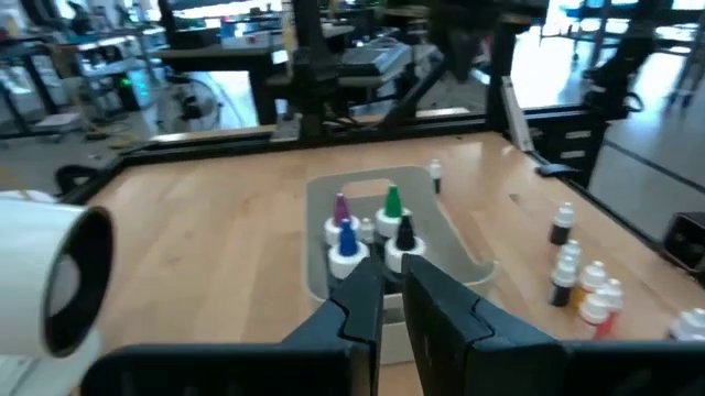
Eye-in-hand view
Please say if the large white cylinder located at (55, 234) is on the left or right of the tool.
left
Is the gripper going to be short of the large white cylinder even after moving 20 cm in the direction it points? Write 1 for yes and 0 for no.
0
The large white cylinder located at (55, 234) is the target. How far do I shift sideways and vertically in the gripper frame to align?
left 20.2 cm and down 4.1 cm
